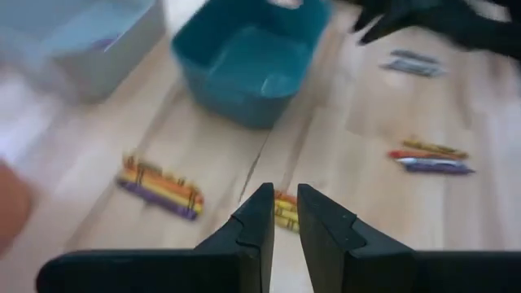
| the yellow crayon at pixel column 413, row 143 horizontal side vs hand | right |
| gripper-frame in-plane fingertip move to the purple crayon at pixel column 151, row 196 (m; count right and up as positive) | -0.12, -0.08 |
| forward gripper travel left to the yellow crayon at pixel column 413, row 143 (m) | 0.23 |
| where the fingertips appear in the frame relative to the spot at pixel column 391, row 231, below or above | above |
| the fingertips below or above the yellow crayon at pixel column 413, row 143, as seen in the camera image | below |
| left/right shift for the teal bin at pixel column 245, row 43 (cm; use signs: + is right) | -4 |
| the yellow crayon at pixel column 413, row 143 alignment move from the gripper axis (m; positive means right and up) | 0.19, -0.06 |
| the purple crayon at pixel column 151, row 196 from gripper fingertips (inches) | 8 |
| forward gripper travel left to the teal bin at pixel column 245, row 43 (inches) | 13 |
